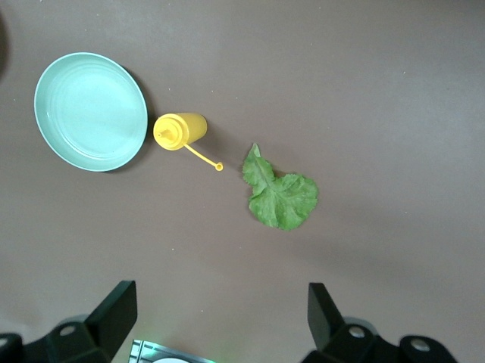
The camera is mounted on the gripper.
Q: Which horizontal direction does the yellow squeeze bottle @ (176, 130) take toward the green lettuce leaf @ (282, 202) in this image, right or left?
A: right
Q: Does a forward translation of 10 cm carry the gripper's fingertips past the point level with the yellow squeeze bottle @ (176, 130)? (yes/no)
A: No.
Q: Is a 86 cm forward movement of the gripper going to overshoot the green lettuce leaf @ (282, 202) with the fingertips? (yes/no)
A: Yes.
